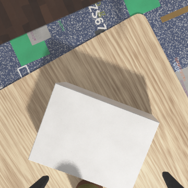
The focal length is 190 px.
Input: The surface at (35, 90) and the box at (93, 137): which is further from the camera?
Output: the surface at (35, 90)
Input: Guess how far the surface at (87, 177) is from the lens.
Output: 23.7 centimetres
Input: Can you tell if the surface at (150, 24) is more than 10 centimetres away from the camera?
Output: yep
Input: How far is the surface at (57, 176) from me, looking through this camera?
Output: 29.4 centimetres
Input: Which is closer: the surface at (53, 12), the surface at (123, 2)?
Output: the surface at (123, 2)
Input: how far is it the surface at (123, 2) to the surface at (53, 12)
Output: 80.6 centimetres
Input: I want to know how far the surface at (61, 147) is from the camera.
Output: 23.8 centimetres
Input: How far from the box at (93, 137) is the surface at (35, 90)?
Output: 11.4 centimetres
